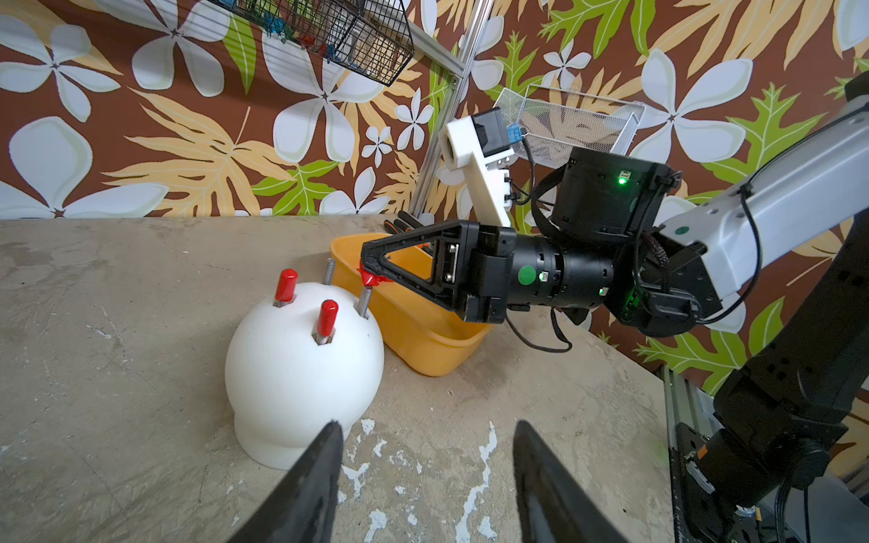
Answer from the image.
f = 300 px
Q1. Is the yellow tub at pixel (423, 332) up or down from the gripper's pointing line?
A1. down

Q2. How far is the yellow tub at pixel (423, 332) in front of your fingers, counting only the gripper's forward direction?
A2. 205 mm

